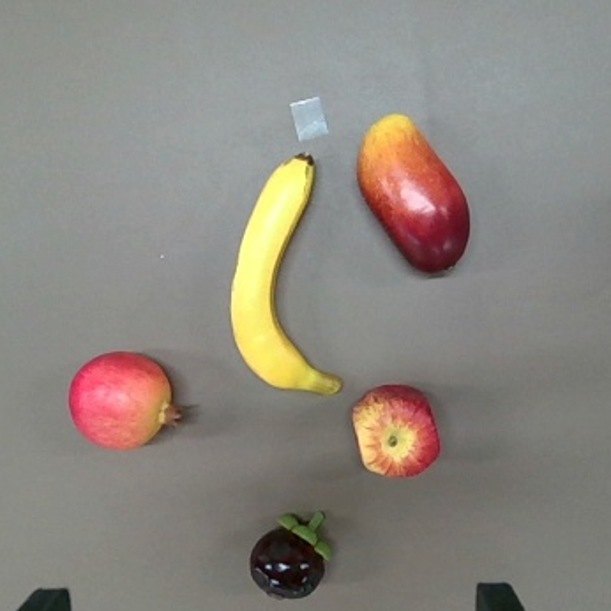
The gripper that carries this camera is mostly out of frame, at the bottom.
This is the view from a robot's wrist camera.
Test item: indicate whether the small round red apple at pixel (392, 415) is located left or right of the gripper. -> Right
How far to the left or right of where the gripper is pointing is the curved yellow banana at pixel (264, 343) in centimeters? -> Left: 3.5 cm
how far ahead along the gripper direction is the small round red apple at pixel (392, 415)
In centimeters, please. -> Approx. 34.7 cm
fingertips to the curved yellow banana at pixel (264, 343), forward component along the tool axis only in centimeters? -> Approx. 37.7 cm
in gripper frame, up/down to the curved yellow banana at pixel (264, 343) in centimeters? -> Up: 2.9 cm
